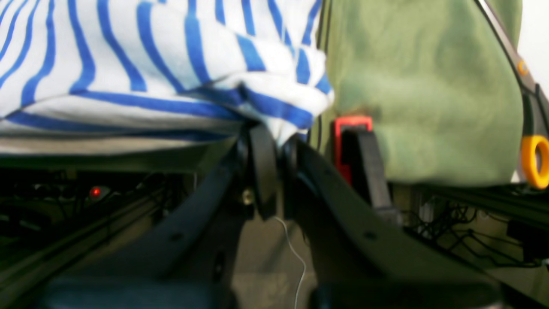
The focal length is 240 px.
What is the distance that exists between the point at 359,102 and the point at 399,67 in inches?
1.66

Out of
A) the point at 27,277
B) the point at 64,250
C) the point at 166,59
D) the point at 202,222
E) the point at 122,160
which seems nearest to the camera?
the point at 202,222

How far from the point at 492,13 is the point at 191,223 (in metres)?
0.26

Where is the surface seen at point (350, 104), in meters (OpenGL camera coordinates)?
(0.056, 0.037, -0.174)

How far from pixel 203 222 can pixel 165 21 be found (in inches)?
4.54

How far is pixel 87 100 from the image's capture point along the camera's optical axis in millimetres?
119

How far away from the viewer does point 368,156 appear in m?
0.15

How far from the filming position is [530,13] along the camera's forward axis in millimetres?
190

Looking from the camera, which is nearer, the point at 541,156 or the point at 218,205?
the point at 218,205

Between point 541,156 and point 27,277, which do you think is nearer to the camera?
point 541,156

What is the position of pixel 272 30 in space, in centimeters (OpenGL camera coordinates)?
(-0.2, 7.5, -14.1)

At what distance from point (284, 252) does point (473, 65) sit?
0.89m

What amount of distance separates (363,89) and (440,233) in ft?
3.03

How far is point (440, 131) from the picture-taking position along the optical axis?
182 mm

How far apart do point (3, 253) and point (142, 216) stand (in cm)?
37.1

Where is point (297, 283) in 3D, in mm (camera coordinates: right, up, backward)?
(89, -520, -950)

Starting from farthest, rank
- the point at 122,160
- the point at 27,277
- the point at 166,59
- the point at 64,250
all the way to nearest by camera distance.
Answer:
the point at 64,250
the point at 27,277
the point at 122,160
the point at 166,59

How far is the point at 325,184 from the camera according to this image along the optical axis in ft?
0.26

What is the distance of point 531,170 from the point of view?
194 millimetres

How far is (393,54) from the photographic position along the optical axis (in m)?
0.18

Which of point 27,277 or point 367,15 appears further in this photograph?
point 27,277

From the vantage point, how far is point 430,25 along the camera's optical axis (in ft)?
0.59

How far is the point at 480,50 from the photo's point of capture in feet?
0.60
